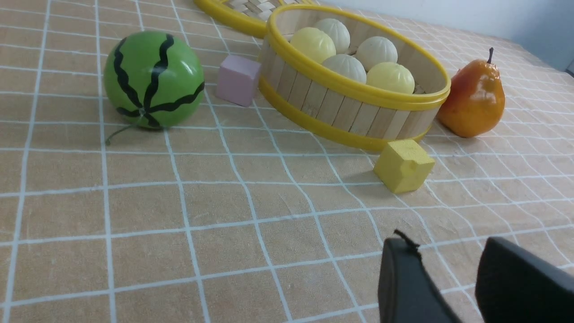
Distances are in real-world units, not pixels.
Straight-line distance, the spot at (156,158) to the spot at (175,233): 7 cm.
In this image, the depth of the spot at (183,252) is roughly 25 cm.
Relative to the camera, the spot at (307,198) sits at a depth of 33 cm.
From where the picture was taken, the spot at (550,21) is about 103 cm away.
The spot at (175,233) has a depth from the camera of 26 cm.
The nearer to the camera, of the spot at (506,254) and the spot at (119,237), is the spot at (506,254).
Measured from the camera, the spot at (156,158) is 31 cm away.
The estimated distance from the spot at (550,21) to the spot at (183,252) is 114 cm.
